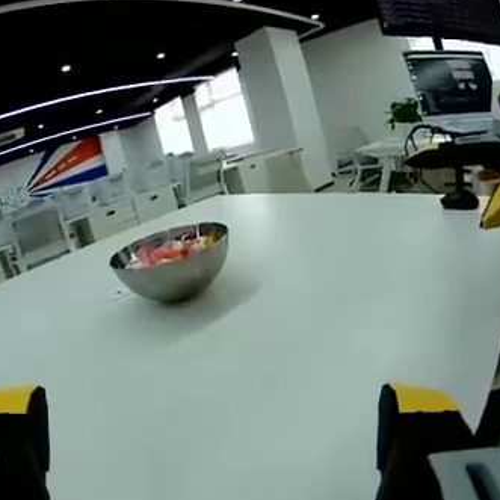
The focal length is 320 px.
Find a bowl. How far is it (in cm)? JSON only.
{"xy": [174, 281], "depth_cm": 45.2}
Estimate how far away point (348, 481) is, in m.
0.158
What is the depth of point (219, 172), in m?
3.047
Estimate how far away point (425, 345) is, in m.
0.257
